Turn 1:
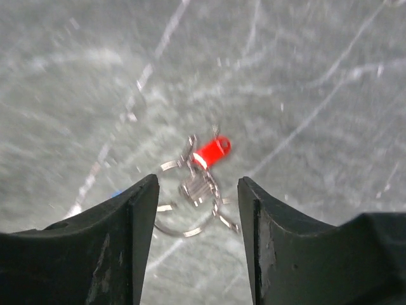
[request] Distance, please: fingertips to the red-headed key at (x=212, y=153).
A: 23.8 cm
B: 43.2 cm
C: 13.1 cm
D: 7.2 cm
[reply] C
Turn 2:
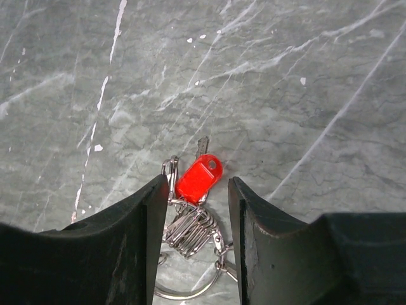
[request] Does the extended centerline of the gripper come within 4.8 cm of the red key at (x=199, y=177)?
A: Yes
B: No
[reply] A
